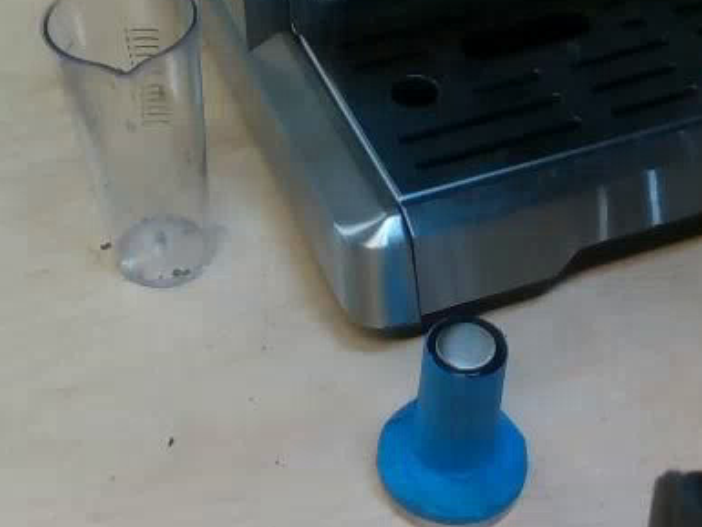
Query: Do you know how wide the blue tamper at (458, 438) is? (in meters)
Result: Looks like 0.04 m.
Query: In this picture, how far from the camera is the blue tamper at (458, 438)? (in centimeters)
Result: It's about 35 cm away.
